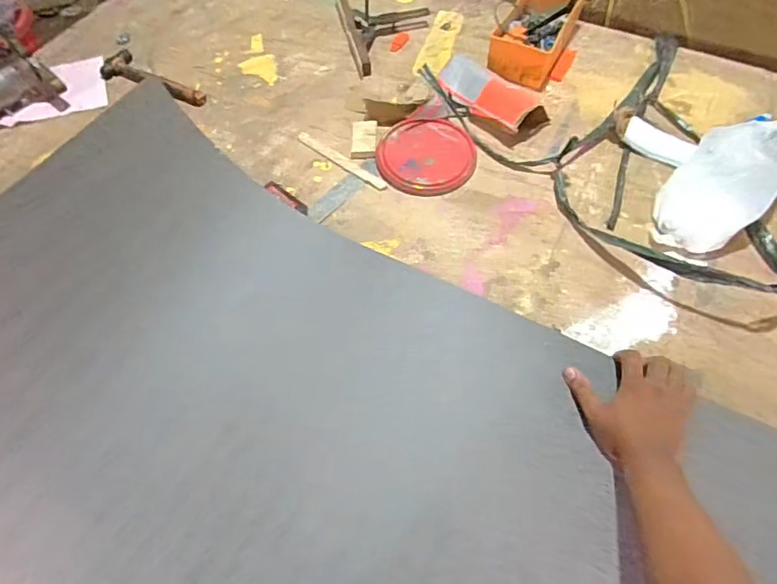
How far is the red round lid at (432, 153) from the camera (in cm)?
83.9
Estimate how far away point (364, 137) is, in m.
0.860
